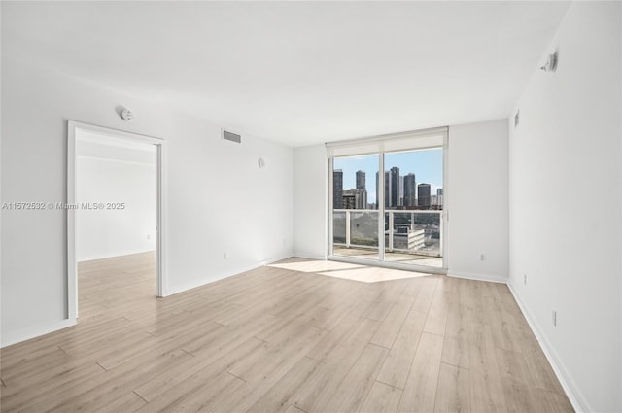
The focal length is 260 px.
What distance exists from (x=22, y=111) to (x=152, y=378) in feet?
8.70

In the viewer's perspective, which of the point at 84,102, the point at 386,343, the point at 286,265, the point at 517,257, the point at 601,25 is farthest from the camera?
the point at 286,265

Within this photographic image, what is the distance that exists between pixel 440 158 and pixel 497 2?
10.7ft

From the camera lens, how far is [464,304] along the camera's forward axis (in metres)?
3.24

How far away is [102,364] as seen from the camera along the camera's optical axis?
2070 millimetres

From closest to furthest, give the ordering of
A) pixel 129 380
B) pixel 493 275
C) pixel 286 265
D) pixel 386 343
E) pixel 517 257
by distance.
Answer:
pixel 129 380 < pixel 386 343 < pixel 517 257 < pixel 493 275 < pixel 286 265

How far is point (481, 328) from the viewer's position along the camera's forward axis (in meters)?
2.61

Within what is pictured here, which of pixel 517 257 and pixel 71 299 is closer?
pixel 71 299

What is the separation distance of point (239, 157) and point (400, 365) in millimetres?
3989

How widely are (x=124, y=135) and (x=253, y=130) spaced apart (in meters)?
2.01

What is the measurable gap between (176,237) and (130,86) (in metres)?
1.95

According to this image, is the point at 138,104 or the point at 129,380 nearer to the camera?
the point at 129,380

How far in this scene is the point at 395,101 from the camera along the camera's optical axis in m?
3.33

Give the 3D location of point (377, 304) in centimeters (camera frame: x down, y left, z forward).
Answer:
(123, -83, 325)

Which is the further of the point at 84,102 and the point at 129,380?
the point at 84,102

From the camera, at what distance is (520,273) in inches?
127

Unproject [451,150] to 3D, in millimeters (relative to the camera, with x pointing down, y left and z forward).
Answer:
(-962, -2397, 4445)

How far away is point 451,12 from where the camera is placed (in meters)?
1.77

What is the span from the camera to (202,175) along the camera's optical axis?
13.4ft

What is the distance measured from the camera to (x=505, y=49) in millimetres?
2209

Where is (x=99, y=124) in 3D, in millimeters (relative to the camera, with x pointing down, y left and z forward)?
(-912, 2360, 2908)

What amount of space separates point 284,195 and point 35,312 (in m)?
4.19

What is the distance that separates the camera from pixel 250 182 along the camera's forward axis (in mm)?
4988
